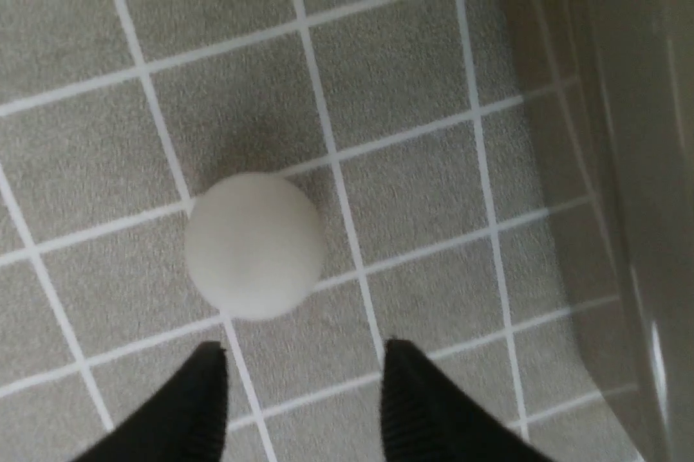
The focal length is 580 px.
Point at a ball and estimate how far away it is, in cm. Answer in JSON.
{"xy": [255, 237], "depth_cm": 15.2}
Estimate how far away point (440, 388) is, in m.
0.094
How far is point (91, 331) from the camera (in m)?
0.183
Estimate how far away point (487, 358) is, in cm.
21.1
